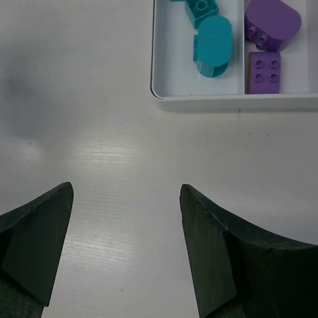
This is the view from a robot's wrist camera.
Query: The tray at <229, 100> — left of the gripper or not?
Result: No
Query: Advance the TCP 4 in along its approach direction: would it remain short of the tray at <229, 100>?
Result: Yes
